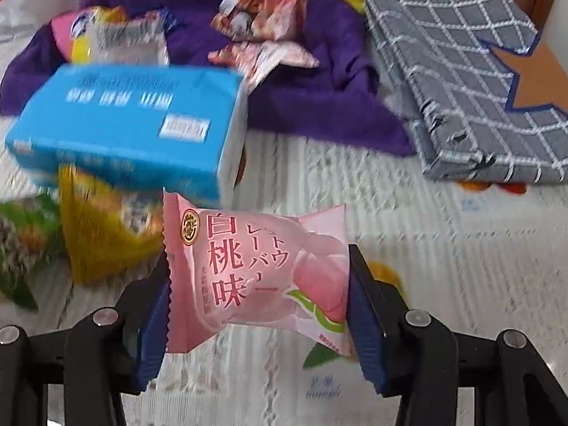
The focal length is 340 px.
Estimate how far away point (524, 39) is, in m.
0.329
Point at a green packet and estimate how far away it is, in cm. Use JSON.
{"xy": [18, 233], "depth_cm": 15.4}
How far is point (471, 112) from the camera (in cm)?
24.7
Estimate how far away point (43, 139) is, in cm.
18.2
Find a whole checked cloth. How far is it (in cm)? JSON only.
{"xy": [460, 55], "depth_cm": 32.2}
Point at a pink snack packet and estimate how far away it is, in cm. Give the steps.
Pixel: (253, 269)
Edge pixels: (169, 272), (348, 274)
Span in pixels = sqrt((348 - 169)^2 + (274 - 272)^2) = 179 px
Real span: about 5.4 cm
Distance = focal length * real span / span in pixels = 340 * 5.4 / 179 = 10.3 cm
